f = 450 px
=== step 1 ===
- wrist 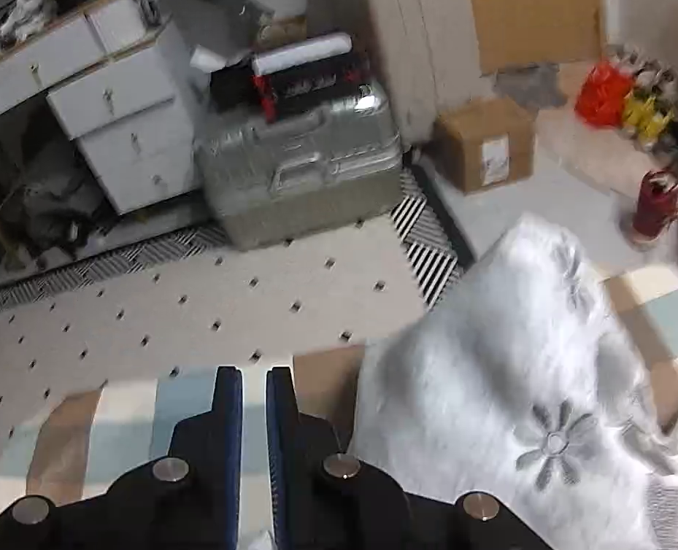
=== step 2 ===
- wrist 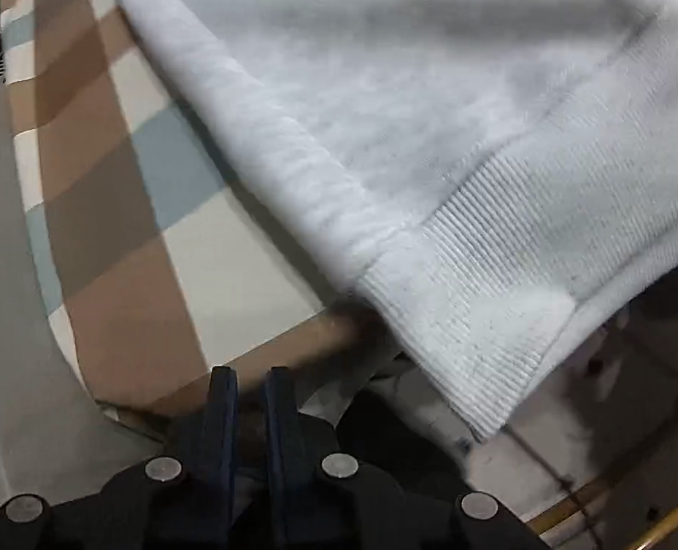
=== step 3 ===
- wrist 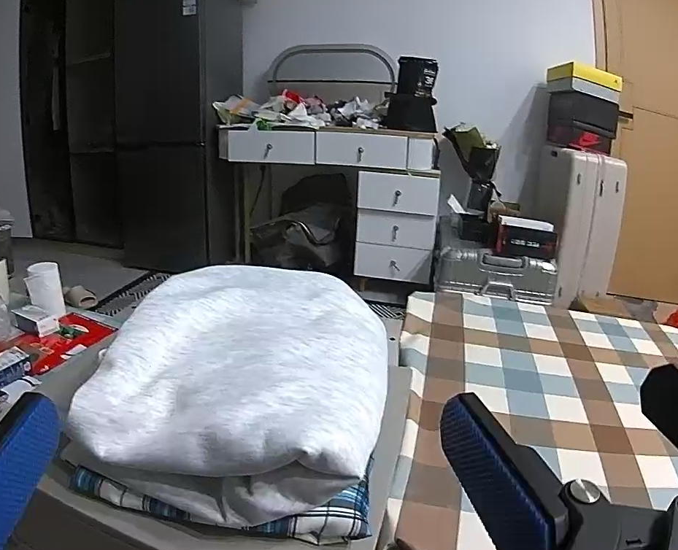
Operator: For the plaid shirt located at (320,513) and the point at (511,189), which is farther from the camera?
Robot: The point at (511,189)
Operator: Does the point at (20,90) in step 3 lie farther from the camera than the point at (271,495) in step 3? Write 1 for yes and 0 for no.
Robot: 1
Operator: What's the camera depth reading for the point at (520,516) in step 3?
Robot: Roughly 80 mm
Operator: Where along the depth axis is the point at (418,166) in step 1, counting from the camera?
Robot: Roughly 1224 mm
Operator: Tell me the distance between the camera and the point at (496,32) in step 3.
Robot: Roughly 1726 mm
